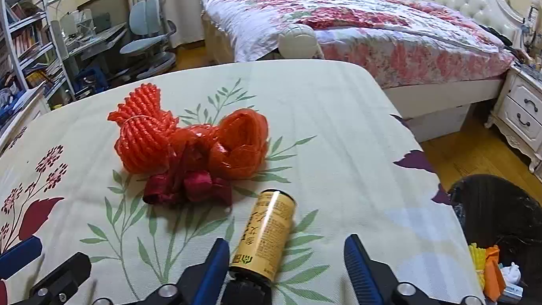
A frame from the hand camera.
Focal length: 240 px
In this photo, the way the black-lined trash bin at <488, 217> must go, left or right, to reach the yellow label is left.
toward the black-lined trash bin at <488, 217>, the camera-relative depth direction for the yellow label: farther
